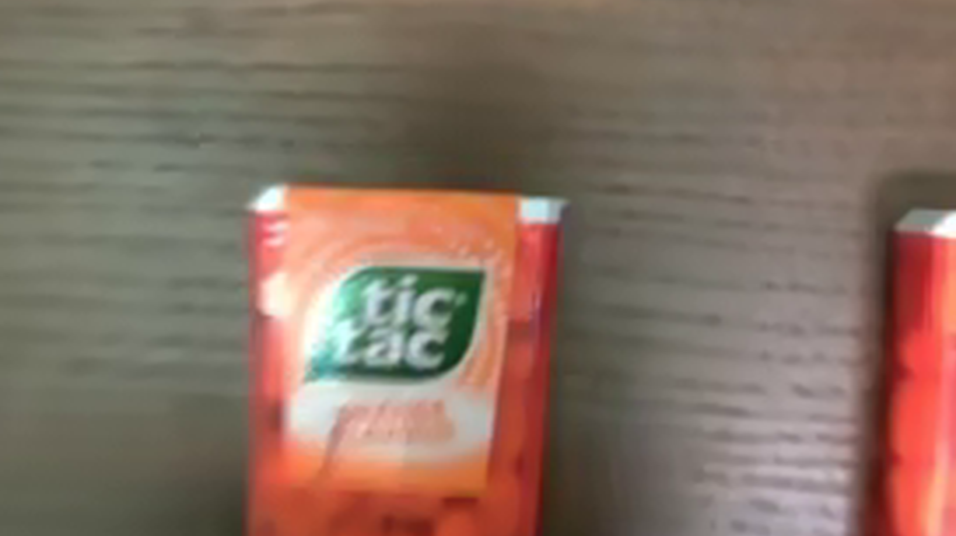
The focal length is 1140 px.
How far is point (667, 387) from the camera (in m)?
0.151
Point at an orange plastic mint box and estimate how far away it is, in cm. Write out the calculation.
Position in the image: (404, 278)
Edges: (255, 428), (542, 440)
Apparent span = √((542 − 255)² + (440 − 428)²) = 287 px
Actual span ≈ 3.5 cm
Distance = focal length × actual span ÷ apparent span = 1140 × 3.5 ÷ 287 = 13.9 cm
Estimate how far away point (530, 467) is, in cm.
13.9
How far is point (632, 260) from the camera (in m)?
0.149
